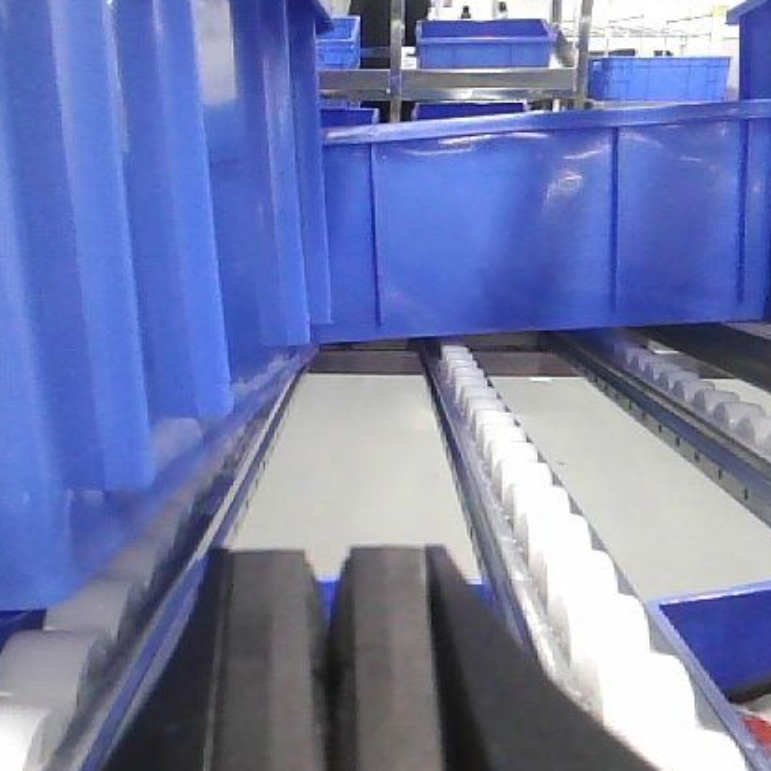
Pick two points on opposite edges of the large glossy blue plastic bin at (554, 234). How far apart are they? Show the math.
Physical size ≈ 17.3 cm
Opposite edges: (548, 112), (560, 328)
Apparent size = √((560 - 548)² + (328 - 112)²) = 216 px
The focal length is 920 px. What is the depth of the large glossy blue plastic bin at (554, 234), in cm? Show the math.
Distance = focal length × physical size / apparent size = 920 × 17.3 / 216 = 73.7 cm
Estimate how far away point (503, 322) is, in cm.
76.7
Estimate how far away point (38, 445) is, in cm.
20.1
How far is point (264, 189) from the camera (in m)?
0.456
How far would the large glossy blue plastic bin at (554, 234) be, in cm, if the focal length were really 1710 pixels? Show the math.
Distance = focal length × physical size / apparent size = 1710 × 17.3 / 216 = 137.0 cm
